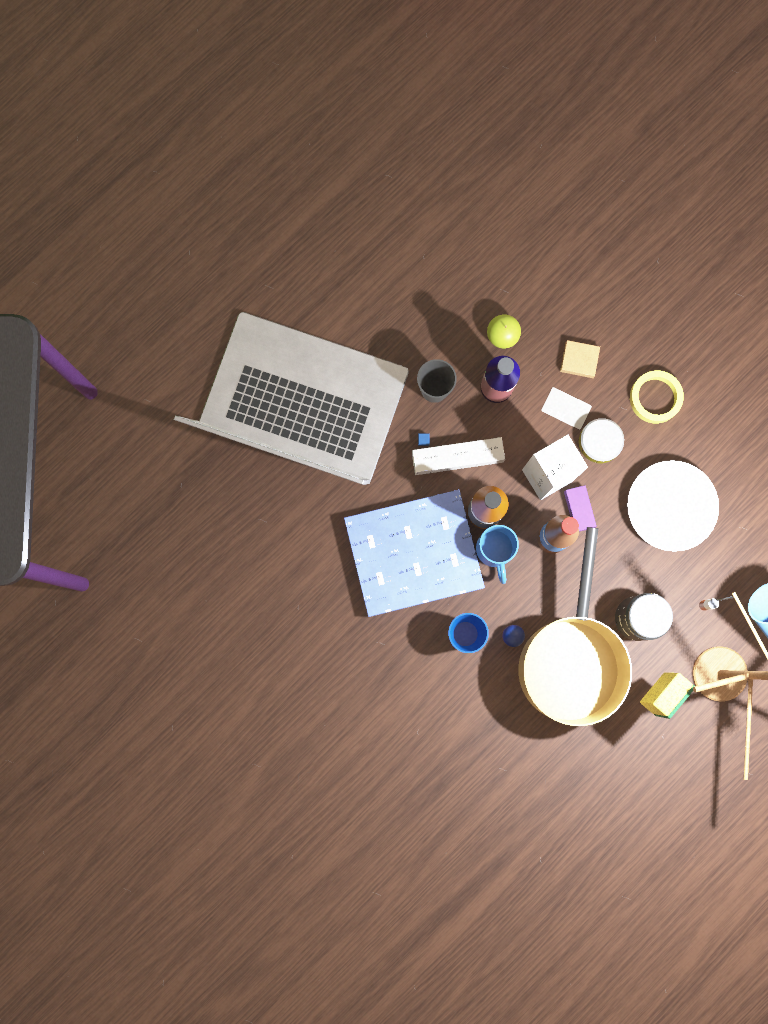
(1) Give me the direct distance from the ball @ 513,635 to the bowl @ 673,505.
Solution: 0.41 m.
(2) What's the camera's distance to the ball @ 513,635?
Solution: 2.37 m.
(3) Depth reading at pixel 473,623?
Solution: 2.40 m.
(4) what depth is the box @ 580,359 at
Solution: 2.45 m.
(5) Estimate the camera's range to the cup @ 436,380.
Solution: 2.47 m.
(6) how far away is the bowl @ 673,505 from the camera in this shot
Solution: 2.44 m.
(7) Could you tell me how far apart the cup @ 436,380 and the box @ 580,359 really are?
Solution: 0.29 m.
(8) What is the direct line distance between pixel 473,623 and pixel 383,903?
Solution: 0.55 m.
